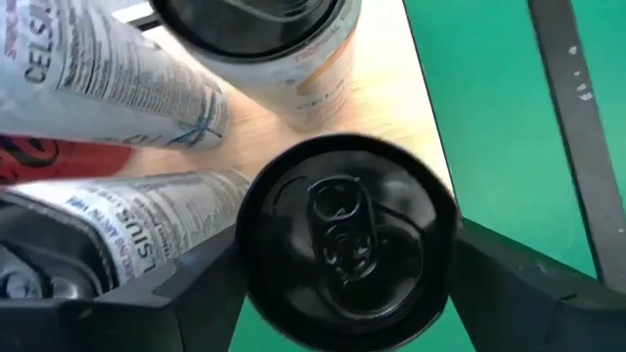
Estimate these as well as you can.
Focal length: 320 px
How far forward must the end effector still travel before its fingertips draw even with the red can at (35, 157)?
2.3 inches
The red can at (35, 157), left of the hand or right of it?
left
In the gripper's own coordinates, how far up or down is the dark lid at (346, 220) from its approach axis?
up: 0.7 inches
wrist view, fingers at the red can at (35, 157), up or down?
up
